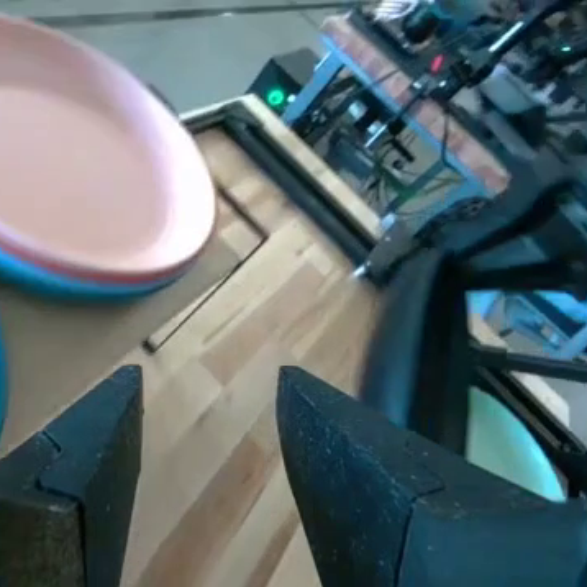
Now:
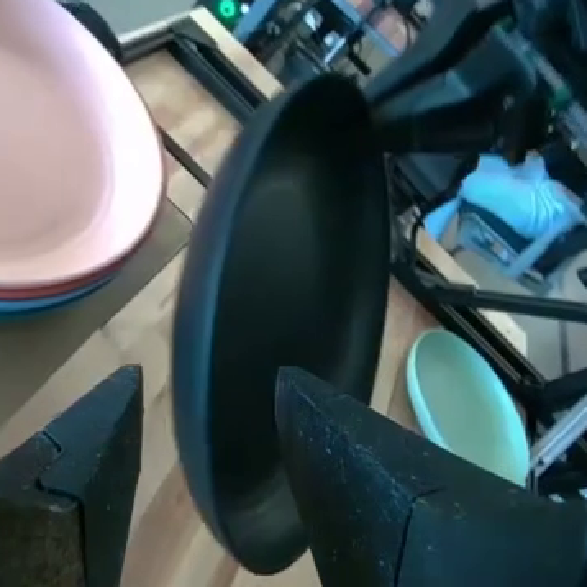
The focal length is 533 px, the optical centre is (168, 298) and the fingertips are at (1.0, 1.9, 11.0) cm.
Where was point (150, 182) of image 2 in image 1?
[206, 209]
